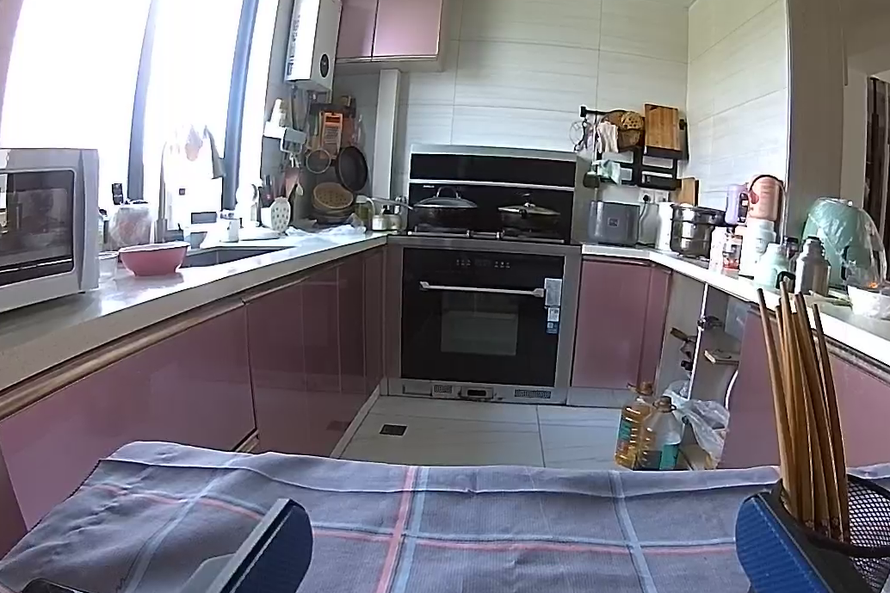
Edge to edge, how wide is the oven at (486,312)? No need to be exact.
3 ft.

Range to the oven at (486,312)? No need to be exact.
8 ft.

